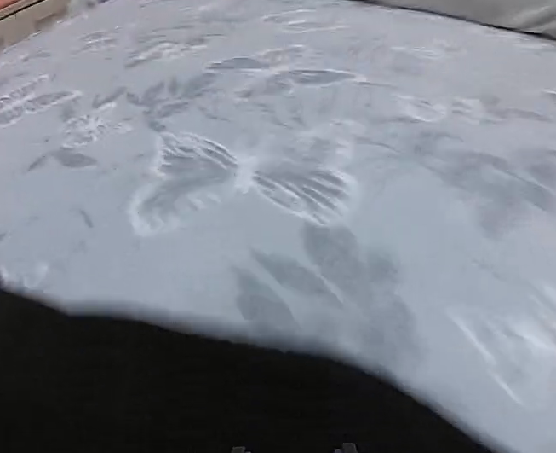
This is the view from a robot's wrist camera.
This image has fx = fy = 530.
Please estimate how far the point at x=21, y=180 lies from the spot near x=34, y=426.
249 millimeters

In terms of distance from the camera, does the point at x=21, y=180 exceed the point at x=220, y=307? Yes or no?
yes

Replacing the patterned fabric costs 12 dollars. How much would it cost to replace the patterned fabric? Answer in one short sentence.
It would cost 12 dollars.

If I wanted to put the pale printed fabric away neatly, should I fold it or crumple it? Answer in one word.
Fold

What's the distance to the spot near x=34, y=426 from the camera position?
185 millimeters

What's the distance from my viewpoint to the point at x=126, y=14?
775 millimeters

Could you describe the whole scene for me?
A pale blue-grey fabric with a soft printed pattern of wings and leaves fills most of the view. A dark area runs along the bottom, and a plain grey surface shows at the top right. The tips of something dark just peek in at the bottom edge.

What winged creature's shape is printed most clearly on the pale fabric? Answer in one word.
Butterfly

